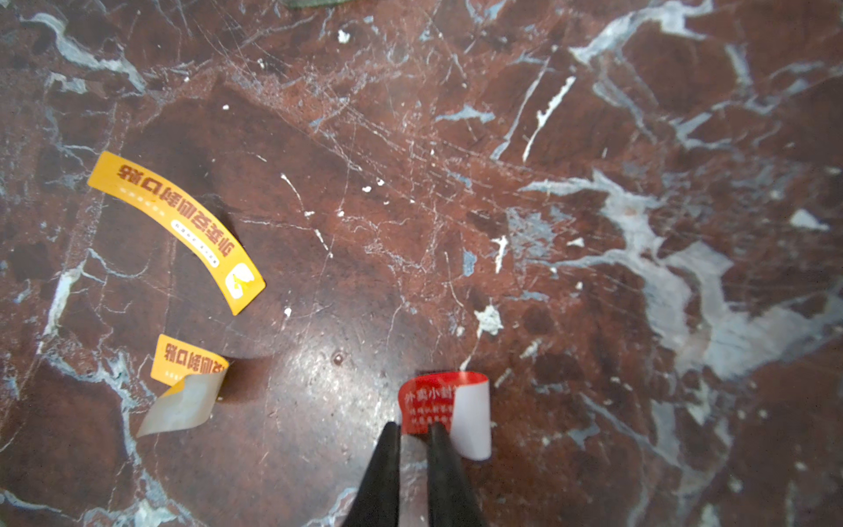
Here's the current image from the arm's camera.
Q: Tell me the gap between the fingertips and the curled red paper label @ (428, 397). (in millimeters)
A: 13
